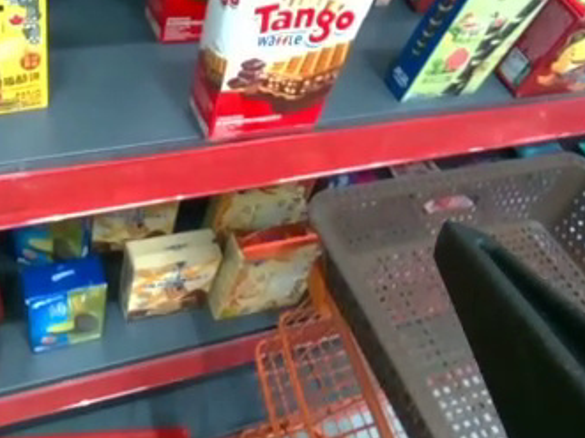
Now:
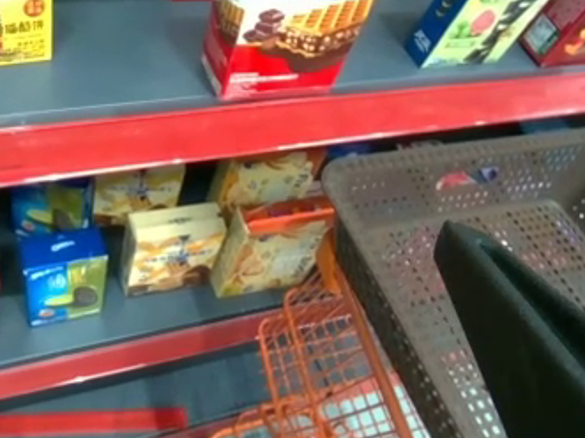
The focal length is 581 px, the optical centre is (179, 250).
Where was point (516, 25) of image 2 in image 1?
[490, 60]
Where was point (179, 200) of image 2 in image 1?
[175, 227]
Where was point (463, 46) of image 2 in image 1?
[440, 81]
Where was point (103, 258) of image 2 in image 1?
[102, 286]
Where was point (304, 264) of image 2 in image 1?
[299, 285]
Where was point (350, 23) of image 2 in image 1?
[329, 67]
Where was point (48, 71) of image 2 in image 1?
[45, 117]
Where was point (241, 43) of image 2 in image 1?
[225, 89]
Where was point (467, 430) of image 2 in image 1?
out of view
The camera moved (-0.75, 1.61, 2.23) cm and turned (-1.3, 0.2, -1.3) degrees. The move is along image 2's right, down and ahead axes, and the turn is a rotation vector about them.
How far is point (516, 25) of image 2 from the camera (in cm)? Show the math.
Same point in image 1: (490, 60)
Lens distortion: small
With the camera's turn undone = (490, 60) rotated by (1.3, -0.2, 1.3) degrees = (494, 53)
Shift in y = 53 - 25 = 28 px
Pixels from centre = 53 - 250 = -197 px
Depth = (focal length · move down - pixels from centre · move ahead) / shift = (581 · 1.61 - (-197) · 2.23) / 28 = (935.41 - (-439.31)) / 28 = 1374.72 / 28 = 49.1 cm
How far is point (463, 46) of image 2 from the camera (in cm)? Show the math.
Same point in image 1: (440, 81)
Lens distortion: small
With the camera's turn undone = (440, 81) rotated by (1.3, -0.2, 1.3) degrees = (443, 73)
Shift in y = 73 - 46 = 27 px
Pixels from centre = 73 - 250 = -177 px
Depth = (focal length · move down - pixels from centre · move ahead) / shift = (581 · 1.61 - (-177) · 2.23) / 27 = (935.41 - (-394.71)) / 27 = 1330.12 / 27 = 49.3 cm
